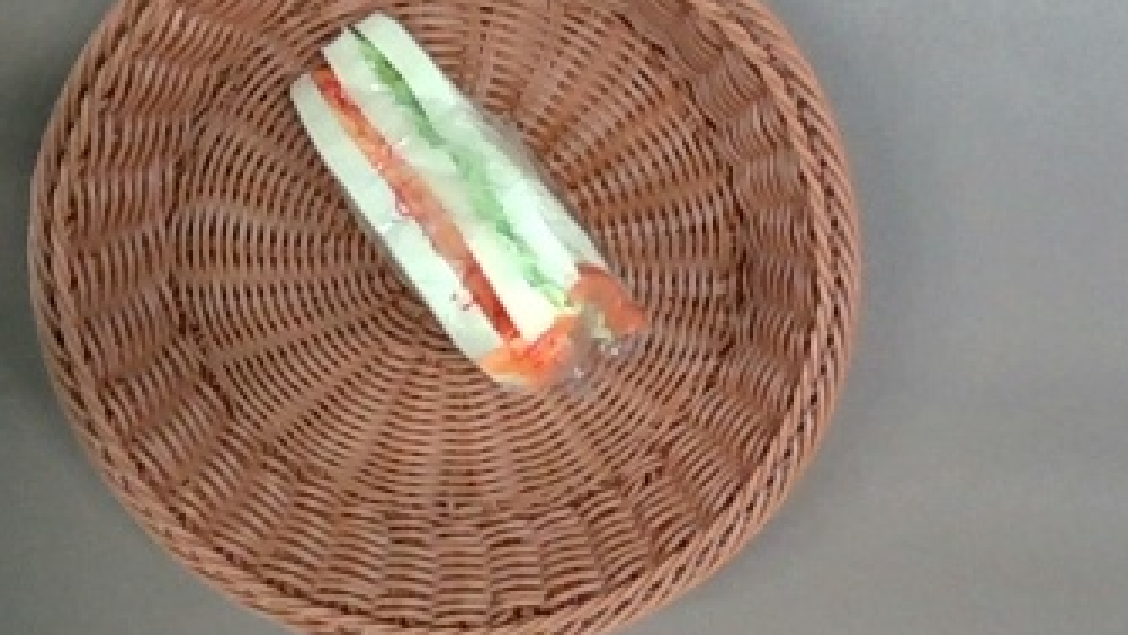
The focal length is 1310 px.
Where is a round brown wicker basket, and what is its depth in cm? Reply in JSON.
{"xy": [173, 467], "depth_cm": 49.3}
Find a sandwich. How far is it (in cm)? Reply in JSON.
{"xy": [454, 200], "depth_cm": 41.3}
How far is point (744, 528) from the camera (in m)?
0.483
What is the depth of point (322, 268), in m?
0.503
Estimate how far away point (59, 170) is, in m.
0.452
